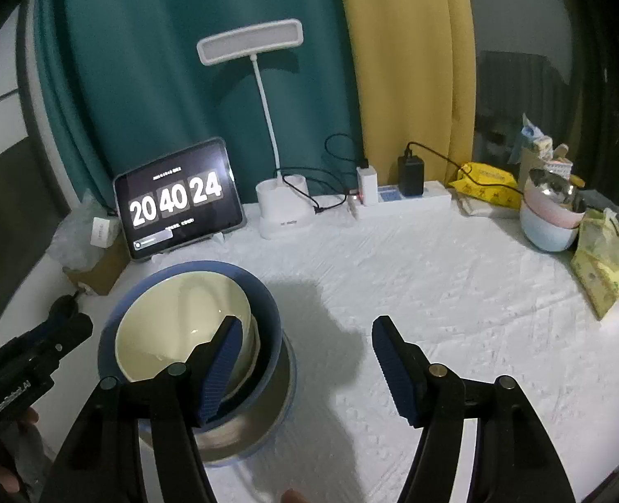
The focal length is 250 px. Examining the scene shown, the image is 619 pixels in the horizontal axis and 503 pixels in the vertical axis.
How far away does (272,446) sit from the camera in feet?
0.574

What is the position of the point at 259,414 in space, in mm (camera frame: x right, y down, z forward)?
(-41, 137, 178)

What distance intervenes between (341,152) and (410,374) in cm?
45.1

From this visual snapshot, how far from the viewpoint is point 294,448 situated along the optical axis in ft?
0.564

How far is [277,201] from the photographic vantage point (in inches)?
16.90

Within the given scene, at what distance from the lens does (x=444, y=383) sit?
0.214 ft

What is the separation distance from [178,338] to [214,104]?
402 millimetres

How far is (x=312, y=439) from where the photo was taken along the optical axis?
177 mm

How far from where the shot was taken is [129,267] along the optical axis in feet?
1.381

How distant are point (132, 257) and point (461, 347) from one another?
54.4 cm

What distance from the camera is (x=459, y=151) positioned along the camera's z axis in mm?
396

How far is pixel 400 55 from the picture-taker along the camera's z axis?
286 millimetres

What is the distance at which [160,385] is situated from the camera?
63mm

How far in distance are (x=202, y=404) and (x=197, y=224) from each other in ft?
1.366

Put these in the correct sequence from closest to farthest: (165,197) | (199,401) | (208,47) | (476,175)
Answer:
(199,401) → (208,47) → (476,175) → (165,197)

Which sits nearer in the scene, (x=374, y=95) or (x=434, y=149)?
(x=374, y=95)

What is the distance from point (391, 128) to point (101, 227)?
0.536 metres

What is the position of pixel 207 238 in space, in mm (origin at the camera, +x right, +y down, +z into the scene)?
(-193, -24, 454)

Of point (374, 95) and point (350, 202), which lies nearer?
point (374, 95)

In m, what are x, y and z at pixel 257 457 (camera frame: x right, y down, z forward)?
(-0.046, 0.182, 0.167)

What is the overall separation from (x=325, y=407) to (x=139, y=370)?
0.536 ft

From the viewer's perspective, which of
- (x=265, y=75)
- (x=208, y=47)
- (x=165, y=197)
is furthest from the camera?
(x=165, y=197)

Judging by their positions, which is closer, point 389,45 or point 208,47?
point 208,47
